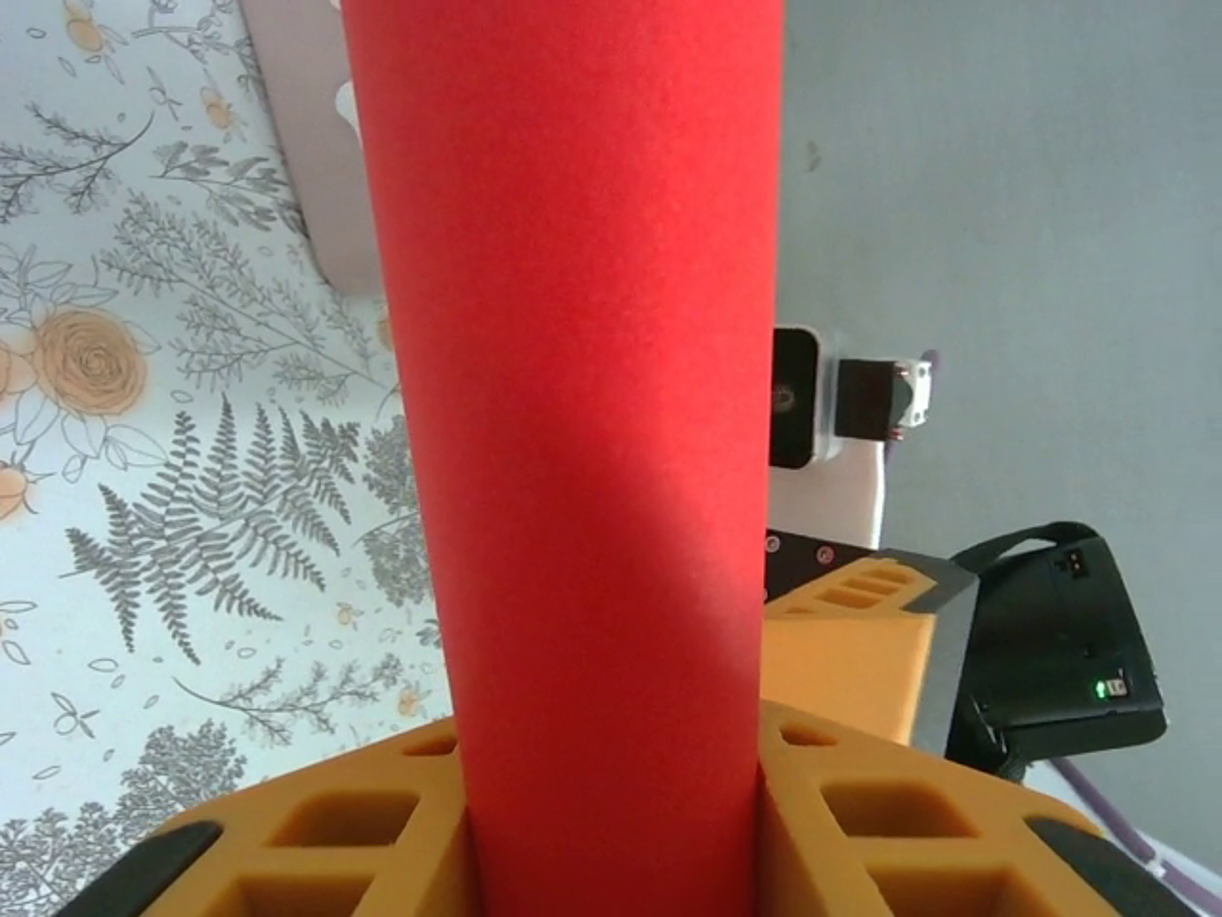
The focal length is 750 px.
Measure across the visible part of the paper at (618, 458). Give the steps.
Physical size ≈ 2.9 cm
Endpoints: (413, 458), (766, 458)
Size in the image = 766 - 413 = 353 px
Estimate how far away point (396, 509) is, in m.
0.415
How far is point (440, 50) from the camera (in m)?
0.049
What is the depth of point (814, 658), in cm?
12.9
